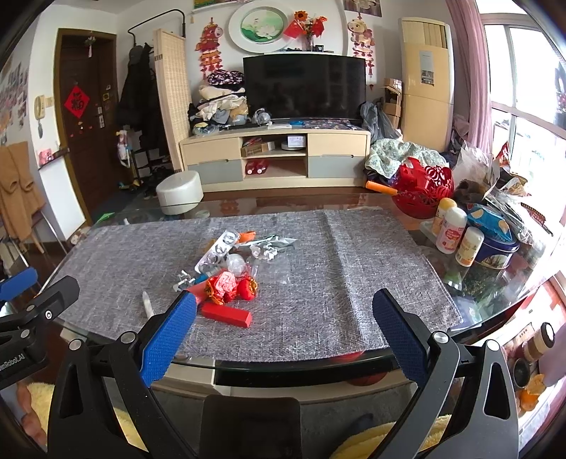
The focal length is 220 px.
(1) Tell me how far into the scene the spot at <298, 343> sits, measured from the camera. Use mm.
Solution: 282
(2) Camera distance of the red basket (mm)?
Solution: 462
